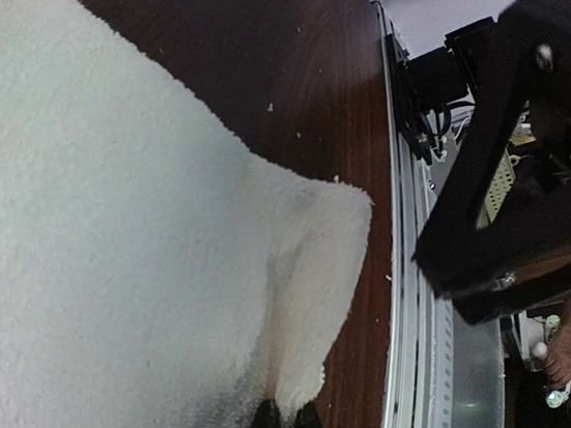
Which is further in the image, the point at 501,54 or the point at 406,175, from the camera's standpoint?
the point at 406,175

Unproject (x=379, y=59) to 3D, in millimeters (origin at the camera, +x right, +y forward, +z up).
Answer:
(101, 344, 168)

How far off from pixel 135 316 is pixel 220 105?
85 mm

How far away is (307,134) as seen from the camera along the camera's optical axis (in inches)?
6.74

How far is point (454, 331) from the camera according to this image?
11.18 inches

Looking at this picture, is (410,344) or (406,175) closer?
(410,344)

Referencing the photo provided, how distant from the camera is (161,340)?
0.076 m

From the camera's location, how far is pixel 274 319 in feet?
0.335

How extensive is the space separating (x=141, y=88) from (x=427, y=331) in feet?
0.763

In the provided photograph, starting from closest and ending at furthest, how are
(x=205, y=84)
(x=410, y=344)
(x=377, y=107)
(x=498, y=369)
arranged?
(x=205, y=84) < (x=410, y=344) < (x=377, y=107) < (x=498, y=369)

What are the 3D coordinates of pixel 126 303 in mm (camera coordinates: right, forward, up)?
(-37, 73, -20)

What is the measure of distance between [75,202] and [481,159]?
0.316 feet

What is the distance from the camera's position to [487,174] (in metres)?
0.075

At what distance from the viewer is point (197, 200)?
0.099 m

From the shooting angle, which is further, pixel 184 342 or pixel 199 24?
pixel 199 24

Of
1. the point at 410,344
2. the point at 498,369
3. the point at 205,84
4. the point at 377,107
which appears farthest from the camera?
the point at 498,369

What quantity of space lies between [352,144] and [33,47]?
180 millimetres

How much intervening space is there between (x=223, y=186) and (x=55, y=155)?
0.174ft

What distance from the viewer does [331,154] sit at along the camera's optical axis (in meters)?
0.185

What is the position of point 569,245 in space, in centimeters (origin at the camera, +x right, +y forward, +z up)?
(6.1, 5.7, -0.6)

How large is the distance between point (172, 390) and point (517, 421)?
3.142 feet

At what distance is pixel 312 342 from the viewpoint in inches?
3.73

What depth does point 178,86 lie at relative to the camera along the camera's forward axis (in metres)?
0.109
